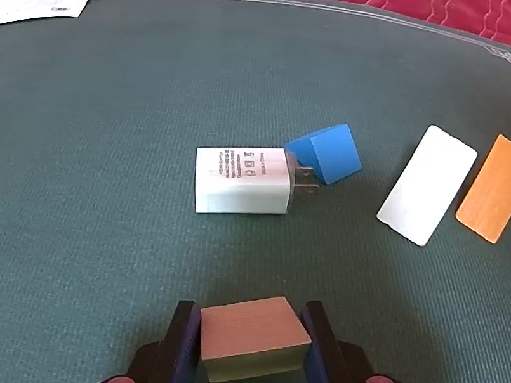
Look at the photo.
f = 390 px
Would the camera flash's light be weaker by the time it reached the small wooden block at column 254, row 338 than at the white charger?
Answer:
no
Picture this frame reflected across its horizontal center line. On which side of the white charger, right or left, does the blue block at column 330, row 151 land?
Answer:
right
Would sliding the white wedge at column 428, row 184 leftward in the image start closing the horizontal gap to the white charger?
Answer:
yes
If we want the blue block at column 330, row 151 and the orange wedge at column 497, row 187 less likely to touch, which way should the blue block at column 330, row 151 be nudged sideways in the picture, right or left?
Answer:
left
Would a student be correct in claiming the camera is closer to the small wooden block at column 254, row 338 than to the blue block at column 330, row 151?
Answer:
yes
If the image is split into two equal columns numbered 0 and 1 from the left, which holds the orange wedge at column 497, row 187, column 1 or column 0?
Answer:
column 1
